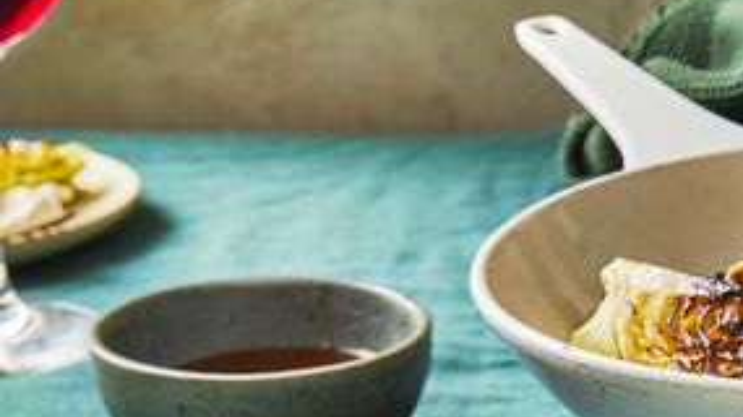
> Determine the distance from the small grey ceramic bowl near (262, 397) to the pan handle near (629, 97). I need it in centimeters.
About 26.5 cm
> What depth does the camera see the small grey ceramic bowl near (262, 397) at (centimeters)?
About 104.2 cm
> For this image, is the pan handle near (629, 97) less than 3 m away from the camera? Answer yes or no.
Yes
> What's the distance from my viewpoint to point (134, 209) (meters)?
About 1.445 m
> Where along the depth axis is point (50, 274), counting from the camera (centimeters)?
About 137.2 cm
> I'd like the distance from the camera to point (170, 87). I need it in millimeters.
About 1736 mm
